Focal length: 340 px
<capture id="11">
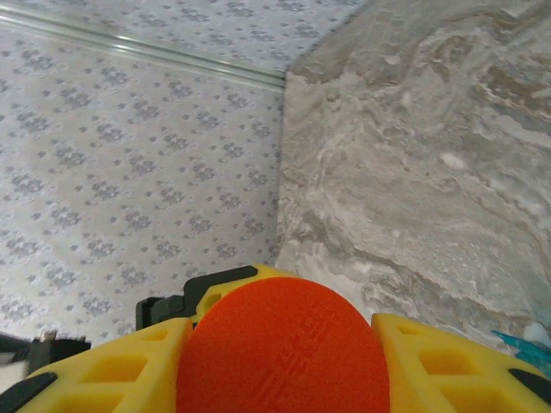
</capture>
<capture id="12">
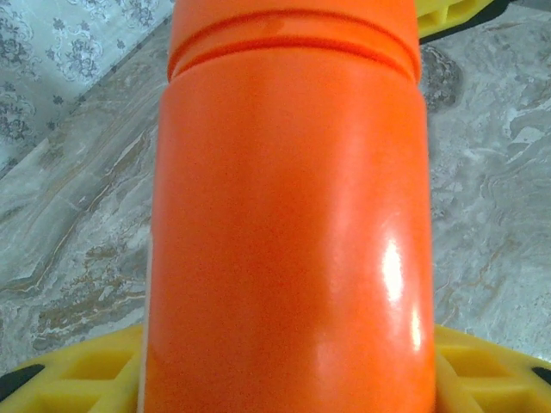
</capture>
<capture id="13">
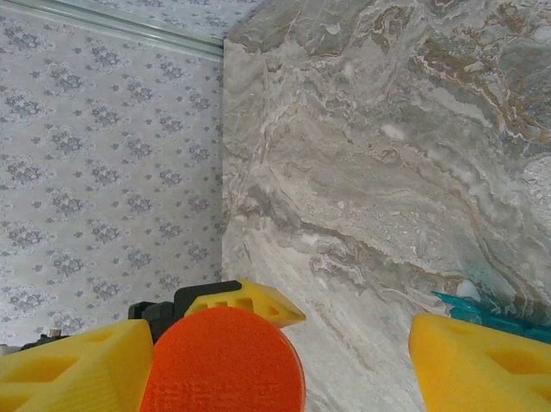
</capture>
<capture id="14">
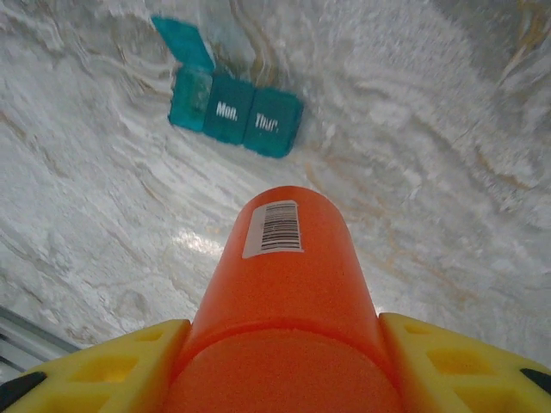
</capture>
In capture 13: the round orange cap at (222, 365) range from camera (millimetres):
100
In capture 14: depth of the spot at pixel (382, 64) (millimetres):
204
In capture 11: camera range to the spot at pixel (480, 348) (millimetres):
72
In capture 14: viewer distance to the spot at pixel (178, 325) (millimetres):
87
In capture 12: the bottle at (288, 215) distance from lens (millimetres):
51
